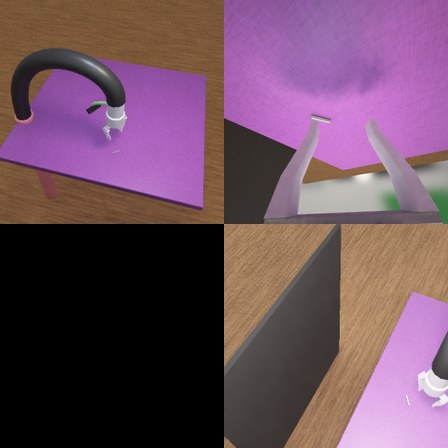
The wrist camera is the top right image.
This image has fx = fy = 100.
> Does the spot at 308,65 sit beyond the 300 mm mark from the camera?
no
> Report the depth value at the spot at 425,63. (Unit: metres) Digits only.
0.129
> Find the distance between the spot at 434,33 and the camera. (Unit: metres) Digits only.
0.106
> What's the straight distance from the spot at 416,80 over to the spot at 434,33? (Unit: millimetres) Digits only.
55
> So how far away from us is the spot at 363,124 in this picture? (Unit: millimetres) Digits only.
219
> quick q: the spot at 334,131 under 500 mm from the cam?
yes
